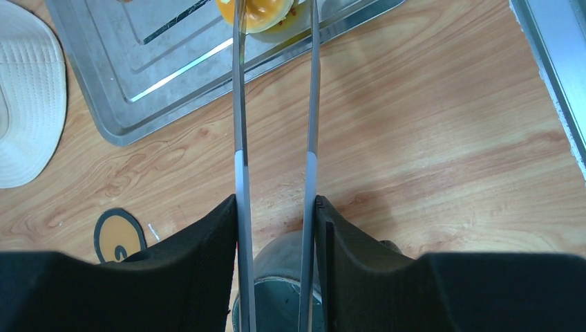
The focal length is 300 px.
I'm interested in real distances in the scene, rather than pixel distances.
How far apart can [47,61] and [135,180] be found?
0.543 ft

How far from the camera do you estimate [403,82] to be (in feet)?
0.738

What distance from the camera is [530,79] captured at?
0.199 m

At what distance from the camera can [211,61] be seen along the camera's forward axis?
0.902 ft

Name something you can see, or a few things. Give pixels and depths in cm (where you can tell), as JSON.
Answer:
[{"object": "orange pastry", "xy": [262, 10]}, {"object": "tray", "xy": [138, 104], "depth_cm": 31.1}]

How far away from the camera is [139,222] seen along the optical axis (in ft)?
1.109

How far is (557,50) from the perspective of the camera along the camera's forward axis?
0.661ft

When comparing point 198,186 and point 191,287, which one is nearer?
point 191,287

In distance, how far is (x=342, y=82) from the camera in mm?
240

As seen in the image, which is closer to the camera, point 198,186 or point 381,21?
point 381,21

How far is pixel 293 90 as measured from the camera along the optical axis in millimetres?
255

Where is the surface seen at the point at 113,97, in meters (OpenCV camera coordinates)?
(-0.191, -0.072, 0.320)

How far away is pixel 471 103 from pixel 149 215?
1.076 feet

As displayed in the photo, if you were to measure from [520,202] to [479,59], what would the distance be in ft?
0.350

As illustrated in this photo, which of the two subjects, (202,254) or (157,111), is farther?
(157,111)

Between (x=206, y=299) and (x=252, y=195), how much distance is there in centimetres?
20.4

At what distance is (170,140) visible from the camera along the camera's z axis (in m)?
0.306

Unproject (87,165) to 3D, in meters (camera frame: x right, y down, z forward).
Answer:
(-0.243, 0.002, 0.353)
